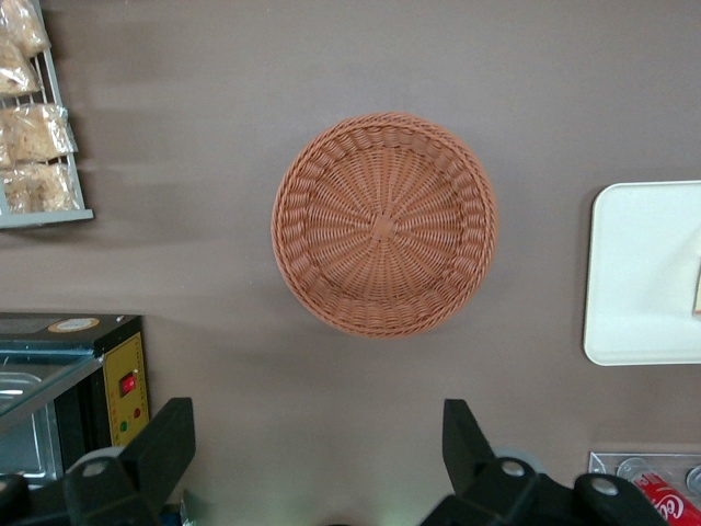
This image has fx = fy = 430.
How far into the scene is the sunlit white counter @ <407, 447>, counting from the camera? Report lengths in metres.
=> sunlit white counter not found
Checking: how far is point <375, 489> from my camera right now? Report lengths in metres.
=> 0.688
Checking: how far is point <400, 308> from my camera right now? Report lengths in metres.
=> 0.603
